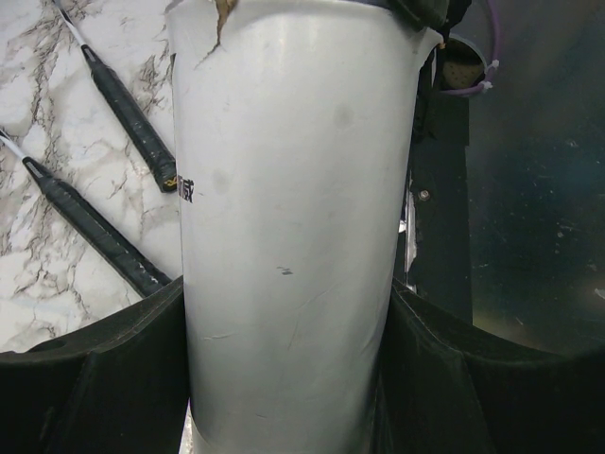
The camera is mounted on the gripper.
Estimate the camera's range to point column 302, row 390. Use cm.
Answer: 9.3 cm from the camera.
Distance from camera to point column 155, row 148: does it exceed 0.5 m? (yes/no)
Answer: No
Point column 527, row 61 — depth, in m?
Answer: I'd estimate 0.458 m.
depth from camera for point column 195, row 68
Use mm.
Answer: Point column 195, row 68 sits about 78 mm away.
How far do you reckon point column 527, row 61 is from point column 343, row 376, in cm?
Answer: My estimate is 51.6 cm.
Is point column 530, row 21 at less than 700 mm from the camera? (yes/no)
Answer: Yes
